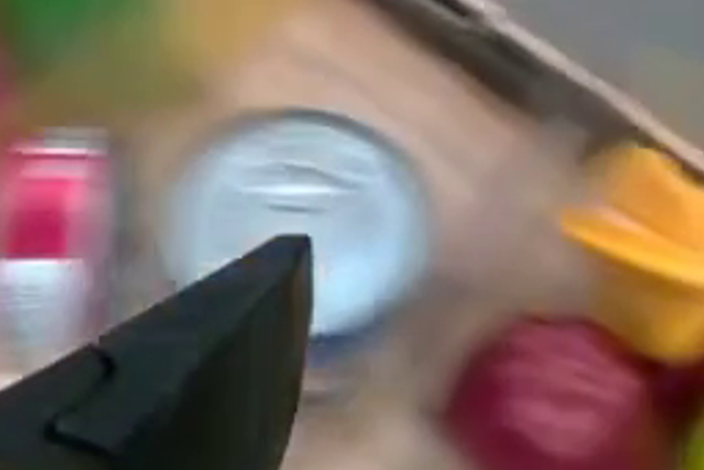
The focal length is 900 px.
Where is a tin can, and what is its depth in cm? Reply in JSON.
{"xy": [301, 171], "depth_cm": 31.0}
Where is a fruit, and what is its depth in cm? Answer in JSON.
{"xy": [551, 413], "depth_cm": 26.1}
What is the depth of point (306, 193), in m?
0.306
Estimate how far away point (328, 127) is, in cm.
32.1
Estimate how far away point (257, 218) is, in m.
0.299
